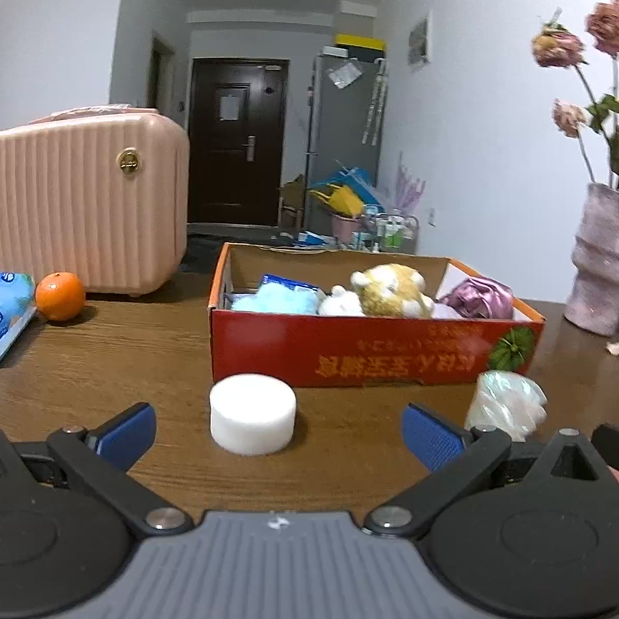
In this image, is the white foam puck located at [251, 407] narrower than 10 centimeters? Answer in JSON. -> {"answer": true}
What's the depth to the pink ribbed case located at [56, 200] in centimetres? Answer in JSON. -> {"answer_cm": 41.5}
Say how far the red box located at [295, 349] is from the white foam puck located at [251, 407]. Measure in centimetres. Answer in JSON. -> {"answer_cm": 7.6}
